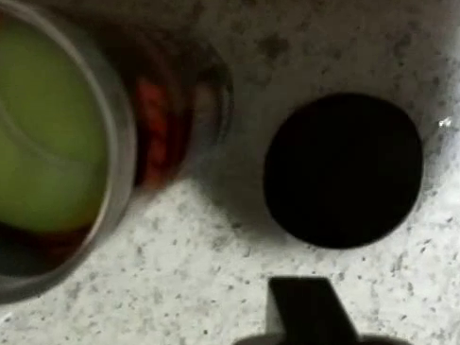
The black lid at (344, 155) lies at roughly 34.8 centimeters from the camera.
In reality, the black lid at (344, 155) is 7.7 centimeters wide.
